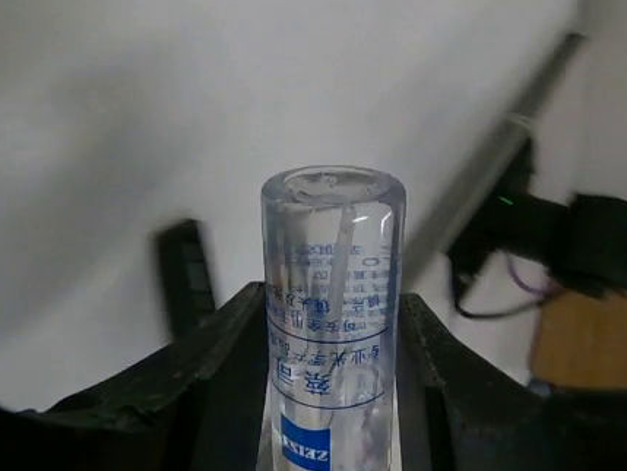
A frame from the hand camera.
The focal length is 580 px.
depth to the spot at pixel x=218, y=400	92 mm
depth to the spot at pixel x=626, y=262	471 mm
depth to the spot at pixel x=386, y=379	140 mm
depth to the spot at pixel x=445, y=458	62 mm
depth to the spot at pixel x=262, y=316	130 mm
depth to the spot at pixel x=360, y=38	304 mm
